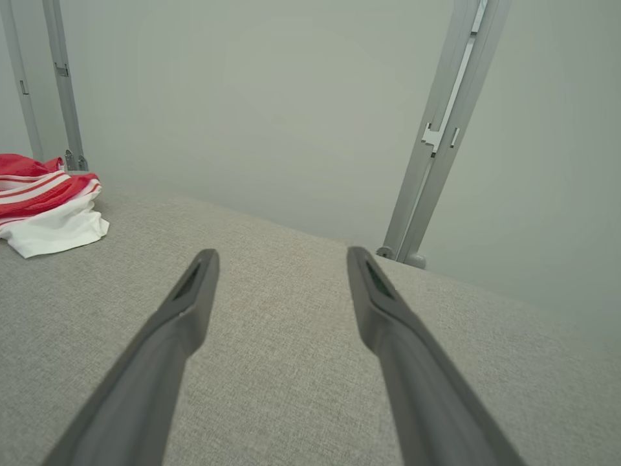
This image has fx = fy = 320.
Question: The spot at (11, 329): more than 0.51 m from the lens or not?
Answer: nope

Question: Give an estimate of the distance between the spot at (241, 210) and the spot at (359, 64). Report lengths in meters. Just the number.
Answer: 0.427

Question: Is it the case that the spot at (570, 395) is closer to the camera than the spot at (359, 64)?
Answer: yep

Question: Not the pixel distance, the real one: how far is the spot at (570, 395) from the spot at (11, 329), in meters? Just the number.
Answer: 0.452

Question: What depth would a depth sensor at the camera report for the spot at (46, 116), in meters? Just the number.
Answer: 0.828

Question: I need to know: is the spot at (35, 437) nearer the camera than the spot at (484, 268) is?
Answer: yep

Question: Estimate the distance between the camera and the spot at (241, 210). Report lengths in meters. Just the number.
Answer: 0.811

